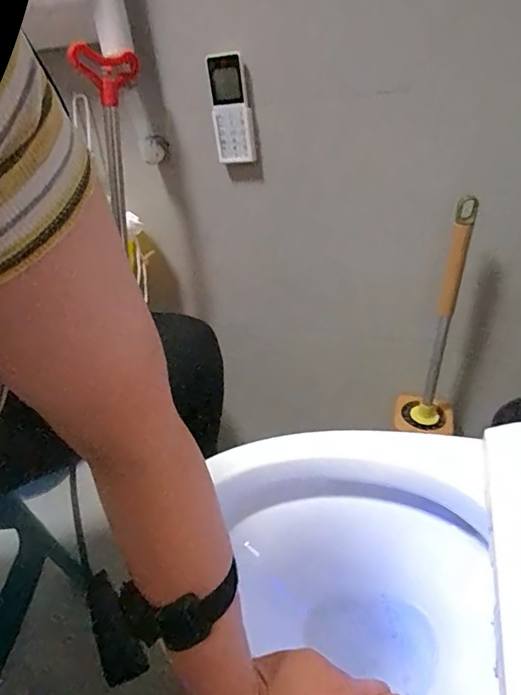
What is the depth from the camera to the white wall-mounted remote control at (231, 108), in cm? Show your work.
Opposite edges: (223, 52), (239, 165)
Physical span parallel to the image plane ≈ 17.1 cm
Apparent span = √((239 − 223)² + (165 − 52)²) = 114 px
Focal length ≈ 460 px
Distance from the camera = focal length × physical span / apparent span = 460 × 17.1 / 114 = 69.0 cm
